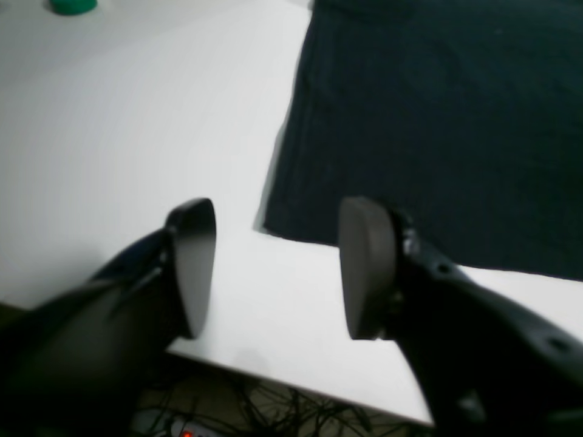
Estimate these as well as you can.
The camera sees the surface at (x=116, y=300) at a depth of 67 mm.
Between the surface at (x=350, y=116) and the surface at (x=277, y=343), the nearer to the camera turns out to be the surface at (x=277, y=343).
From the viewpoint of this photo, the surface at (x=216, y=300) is 201 mm away.
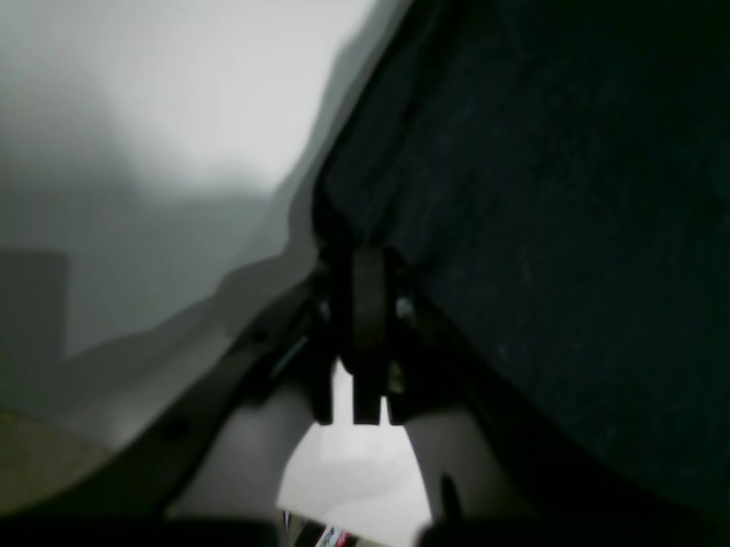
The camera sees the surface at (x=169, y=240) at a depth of 121 mm.
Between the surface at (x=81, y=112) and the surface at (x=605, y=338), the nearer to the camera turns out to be the surface at (x=81, y=112).
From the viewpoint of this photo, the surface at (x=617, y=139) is 145 mm away.
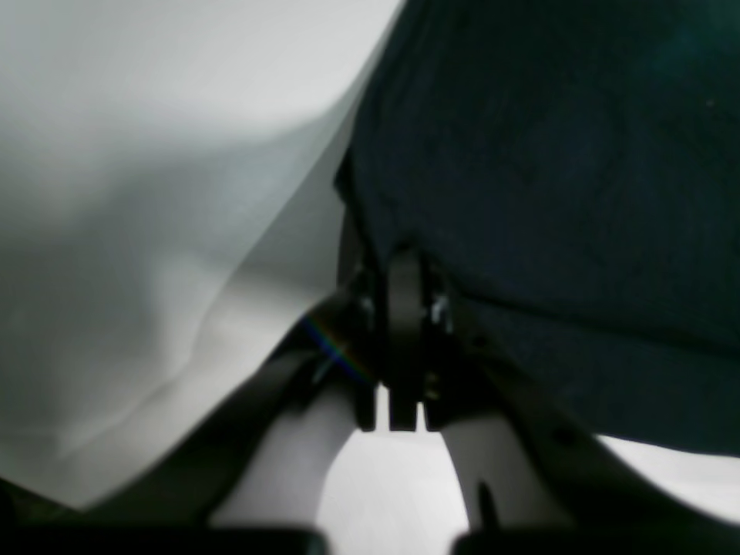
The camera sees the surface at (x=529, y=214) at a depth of 200 mm.
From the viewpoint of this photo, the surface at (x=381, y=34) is 234 mm away.
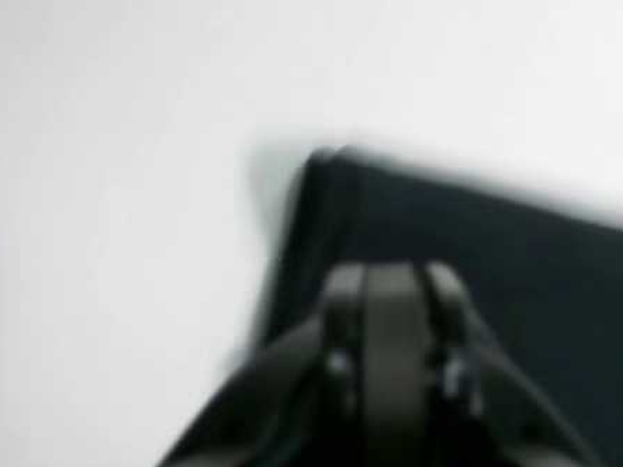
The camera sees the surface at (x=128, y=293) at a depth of 232 mm.
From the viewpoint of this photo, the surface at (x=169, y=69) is 257 mm away.
